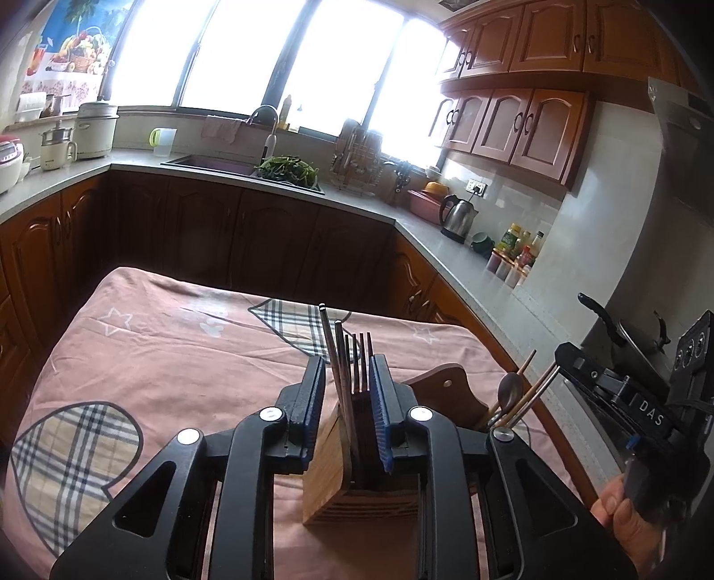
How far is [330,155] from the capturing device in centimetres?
151.0

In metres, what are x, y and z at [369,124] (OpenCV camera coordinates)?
(0.178, -1.146, 1.626)

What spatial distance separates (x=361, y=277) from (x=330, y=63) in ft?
4.787

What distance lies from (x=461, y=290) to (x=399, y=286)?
1.219 feet

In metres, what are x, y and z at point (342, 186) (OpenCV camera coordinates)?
(-0.009, -0.610, 1.506)

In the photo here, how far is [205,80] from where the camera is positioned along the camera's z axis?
1248 mm

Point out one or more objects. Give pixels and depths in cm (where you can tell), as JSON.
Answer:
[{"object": "kettle", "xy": [459, 216], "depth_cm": 131.6}, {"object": "pink tablecloth", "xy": [156, 356], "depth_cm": 28.9}, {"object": "fork", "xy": [361, 400], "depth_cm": 17.3}, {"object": "wooden spoon", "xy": [508, 388], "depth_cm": 19.5}, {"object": "wooden utensil holder", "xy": [332, 472], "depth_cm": 15.3}, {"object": "sink", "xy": [210, 163]}]

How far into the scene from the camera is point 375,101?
1535mm

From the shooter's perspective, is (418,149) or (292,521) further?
(418,149)

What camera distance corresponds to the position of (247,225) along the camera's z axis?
113.6cm

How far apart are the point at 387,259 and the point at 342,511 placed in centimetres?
115.1

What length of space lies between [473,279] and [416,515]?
2.624 feet

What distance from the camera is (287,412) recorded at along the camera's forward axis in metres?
0.083

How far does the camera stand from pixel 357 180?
1.480 m

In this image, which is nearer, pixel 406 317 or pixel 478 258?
pixel 406 317

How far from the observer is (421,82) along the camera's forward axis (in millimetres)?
1495

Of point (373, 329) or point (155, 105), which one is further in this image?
point (155, 105)

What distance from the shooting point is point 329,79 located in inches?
56.01
